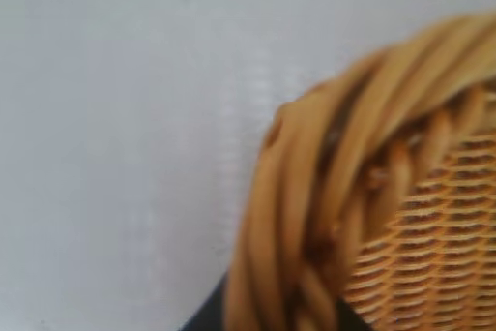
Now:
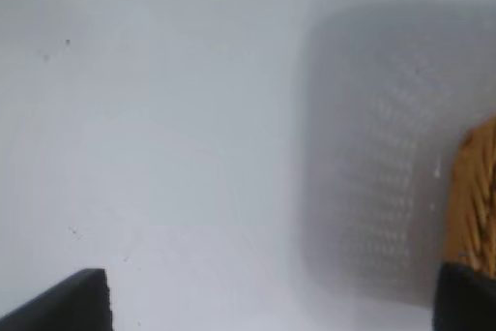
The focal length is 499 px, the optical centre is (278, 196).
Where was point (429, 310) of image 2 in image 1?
on the gripper
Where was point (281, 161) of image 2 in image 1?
out of view
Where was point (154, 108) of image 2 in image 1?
out of view
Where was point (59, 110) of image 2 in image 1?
out of view
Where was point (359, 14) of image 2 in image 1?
out of view
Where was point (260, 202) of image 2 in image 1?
out of view
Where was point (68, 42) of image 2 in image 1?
out of view
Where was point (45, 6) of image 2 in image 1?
out of view
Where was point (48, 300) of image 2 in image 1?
on the gripper
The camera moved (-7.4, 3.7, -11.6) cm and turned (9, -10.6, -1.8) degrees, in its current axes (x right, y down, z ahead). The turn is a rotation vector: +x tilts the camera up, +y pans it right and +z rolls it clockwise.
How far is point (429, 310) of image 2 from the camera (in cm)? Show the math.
Same point in image 1: it moves with the camera, so can't triangulate
Depth ≈ 11.9 cm
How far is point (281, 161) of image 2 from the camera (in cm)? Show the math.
Same point in image 1: out of view, so can't triangulate
Depth ≈ 28.6 cm
